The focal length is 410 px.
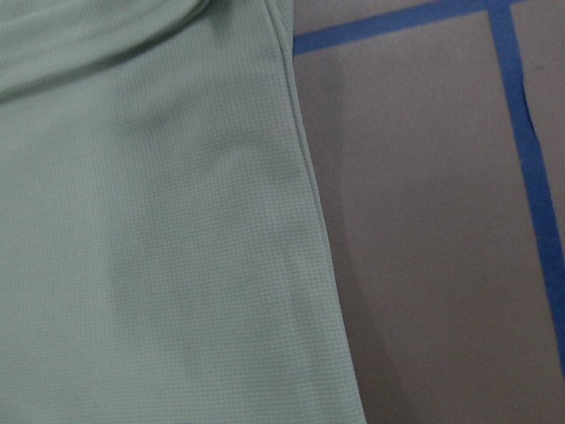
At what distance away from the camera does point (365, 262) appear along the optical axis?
0.194 metres

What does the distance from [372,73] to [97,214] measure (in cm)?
15.7

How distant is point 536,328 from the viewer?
0.180 metres

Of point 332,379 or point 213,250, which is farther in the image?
point 213,250

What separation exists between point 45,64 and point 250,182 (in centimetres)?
13.4

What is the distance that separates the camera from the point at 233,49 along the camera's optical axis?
20.1 centimetres

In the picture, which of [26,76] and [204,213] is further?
[26,76]

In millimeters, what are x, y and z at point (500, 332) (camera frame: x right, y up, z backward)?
(97, -55, -182)

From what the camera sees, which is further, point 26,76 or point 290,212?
point 26,76

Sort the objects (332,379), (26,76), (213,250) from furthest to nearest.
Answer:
1. (26,76)
2. (213,250)
3. (332,379)

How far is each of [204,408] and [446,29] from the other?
21.5 centimetres

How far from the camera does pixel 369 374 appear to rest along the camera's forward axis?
0.627ft

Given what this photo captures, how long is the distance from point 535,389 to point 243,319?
134mm

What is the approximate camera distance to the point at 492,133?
0.188 m

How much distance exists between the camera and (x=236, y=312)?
0.653ft

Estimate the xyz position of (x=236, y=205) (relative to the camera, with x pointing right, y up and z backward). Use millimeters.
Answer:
(-23, 3, -201)

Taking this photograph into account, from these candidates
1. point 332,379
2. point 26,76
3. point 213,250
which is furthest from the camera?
point 26,76

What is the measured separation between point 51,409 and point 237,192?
0.495ft

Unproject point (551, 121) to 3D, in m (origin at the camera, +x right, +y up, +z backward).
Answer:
(0.121, 0.040, -0.184)

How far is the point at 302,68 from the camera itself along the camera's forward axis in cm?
20.5

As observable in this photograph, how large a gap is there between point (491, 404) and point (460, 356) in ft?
0.079

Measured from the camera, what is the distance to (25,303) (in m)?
0.217

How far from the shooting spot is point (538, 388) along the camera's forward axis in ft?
0.585
